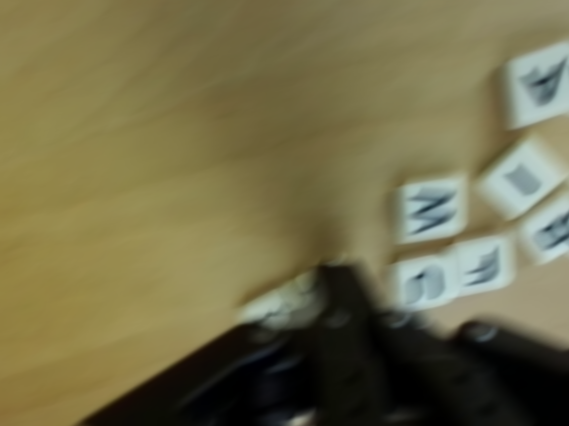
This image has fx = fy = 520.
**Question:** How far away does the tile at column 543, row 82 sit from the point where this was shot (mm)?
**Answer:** 148 mm

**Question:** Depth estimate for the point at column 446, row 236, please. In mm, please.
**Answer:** 171 mm

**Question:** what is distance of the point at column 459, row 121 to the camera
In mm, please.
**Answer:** 155 mm

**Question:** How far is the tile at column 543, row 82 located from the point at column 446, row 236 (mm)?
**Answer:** 52 mm

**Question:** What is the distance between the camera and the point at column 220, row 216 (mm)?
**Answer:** 163 mm

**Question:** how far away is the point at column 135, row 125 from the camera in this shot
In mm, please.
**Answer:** 149 mm

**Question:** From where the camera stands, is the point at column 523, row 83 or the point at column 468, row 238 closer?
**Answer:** the point at column 523, row 83

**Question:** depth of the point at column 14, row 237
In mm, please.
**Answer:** 162 mm

